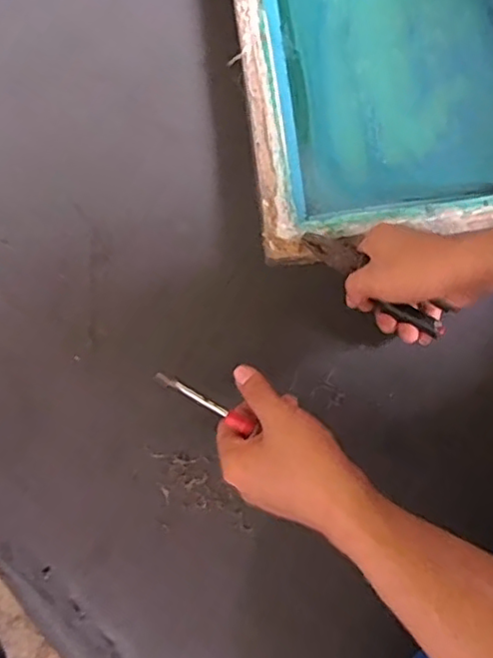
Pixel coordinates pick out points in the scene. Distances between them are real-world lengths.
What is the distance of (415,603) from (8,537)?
0.33m

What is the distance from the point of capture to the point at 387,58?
2.041 ft

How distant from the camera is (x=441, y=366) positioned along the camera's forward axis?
56.4cm

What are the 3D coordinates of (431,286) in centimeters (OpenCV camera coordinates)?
(14.7, -3.4, 48.4)

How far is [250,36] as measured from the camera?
0.61m

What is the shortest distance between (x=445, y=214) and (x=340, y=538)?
11.88 inches

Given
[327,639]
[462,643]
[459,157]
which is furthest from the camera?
[459,157]

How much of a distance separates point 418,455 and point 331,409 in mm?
84

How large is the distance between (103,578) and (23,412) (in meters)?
0.15

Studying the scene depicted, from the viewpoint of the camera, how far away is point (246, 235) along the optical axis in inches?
23.65

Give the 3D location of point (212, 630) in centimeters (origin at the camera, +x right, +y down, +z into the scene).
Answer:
(-2.5, 23.7, 53.6)

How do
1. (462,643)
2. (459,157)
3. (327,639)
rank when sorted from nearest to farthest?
1. (462,643)
2. (327,639)
3. (459,157)

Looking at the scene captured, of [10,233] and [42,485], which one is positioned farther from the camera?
[10,233]

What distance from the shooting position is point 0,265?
60.1 centimetres

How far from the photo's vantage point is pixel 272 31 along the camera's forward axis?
639 millimetres

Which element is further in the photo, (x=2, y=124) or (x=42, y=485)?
(x=2, y=124)

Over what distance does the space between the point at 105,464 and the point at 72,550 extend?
0.07 meters

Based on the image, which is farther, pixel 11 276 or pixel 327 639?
pixel 11 276

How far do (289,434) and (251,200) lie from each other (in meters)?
0.26

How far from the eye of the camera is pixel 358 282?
51.6 cm

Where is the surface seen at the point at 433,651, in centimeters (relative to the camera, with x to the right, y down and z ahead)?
(11.1, 18.8, 38.8)

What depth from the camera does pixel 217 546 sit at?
55.1 cm

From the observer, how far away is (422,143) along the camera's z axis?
23.78 inches
